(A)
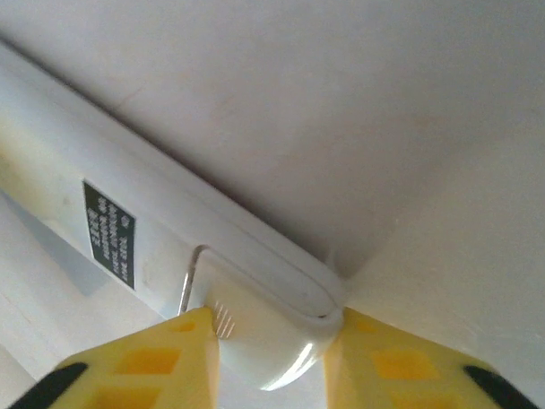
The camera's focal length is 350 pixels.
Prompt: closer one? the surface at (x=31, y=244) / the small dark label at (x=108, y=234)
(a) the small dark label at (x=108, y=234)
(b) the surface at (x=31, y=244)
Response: a

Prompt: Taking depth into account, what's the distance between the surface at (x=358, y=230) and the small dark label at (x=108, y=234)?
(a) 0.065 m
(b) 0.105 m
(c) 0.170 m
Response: a

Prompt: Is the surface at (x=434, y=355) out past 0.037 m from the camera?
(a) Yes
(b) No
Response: a

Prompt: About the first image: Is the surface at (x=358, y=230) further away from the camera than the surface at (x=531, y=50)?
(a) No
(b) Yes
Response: b

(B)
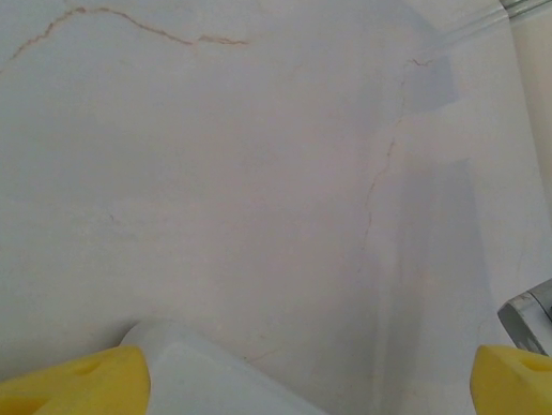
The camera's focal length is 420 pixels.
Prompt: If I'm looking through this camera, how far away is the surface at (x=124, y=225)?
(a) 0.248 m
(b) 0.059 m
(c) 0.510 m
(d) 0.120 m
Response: d

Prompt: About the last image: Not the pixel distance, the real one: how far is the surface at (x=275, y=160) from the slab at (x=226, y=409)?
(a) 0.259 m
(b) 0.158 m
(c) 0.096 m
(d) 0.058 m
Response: c

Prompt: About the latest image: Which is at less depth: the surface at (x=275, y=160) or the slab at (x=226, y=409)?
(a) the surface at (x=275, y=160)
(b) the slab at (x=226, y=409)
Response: b

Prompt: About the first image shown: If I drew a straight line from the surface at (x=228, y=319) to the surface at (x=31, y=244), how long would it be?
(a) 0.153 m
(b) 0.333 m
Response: a

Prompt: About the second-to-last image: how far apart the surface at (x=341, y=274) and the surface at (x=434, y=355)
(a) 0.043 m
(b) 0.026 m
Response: b

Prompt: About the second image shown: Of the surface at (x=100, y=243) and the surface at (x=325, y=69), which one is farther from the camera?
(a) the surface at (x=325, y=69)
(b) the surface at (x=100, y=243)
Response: a

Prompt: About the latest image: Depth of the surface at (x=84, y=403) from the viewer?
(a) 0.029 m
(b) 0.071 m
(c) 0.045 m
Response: b

